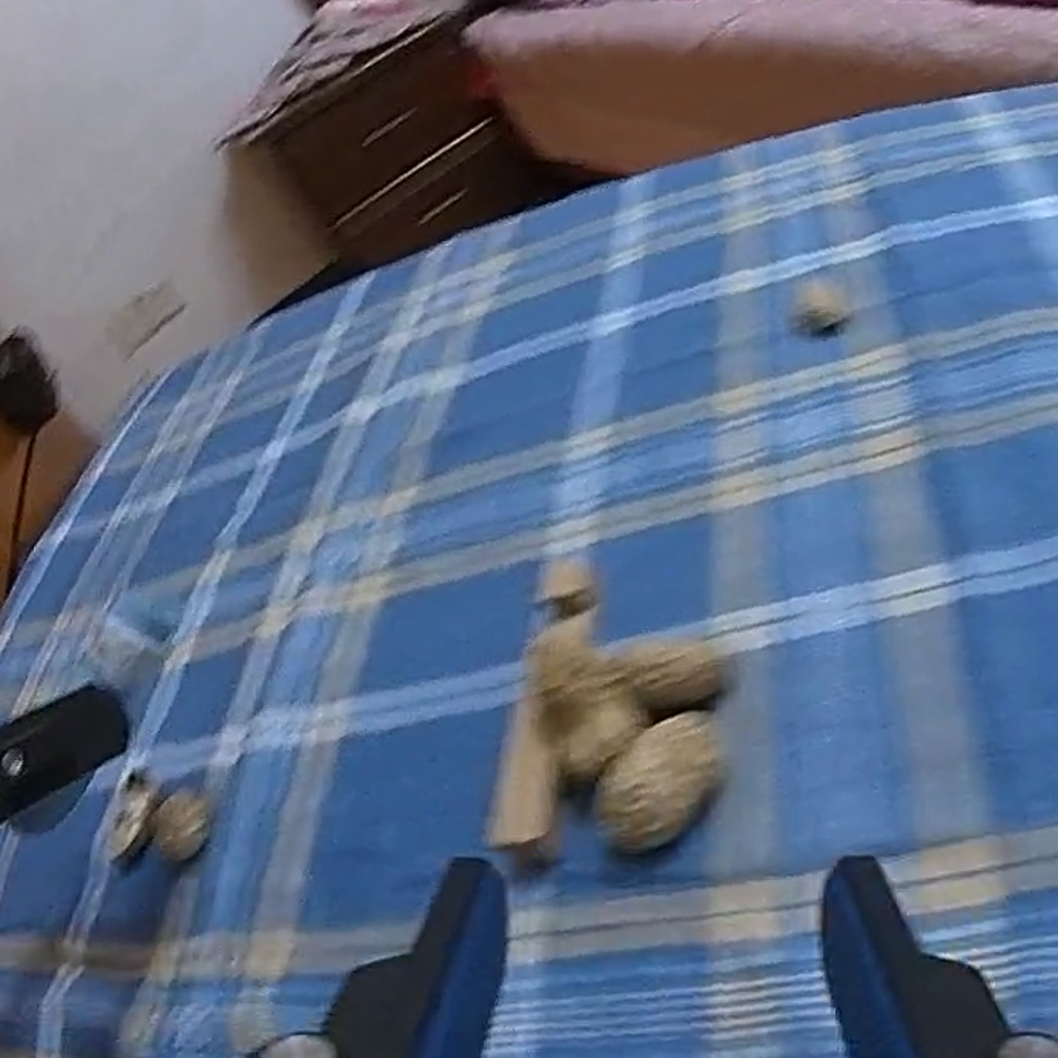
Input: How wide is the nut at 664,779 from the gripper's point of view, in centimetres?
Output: 1.8
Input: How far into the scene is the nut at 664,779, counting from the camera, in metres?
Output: 0.177
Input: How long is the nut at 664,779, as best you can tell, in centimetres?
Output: 3.0
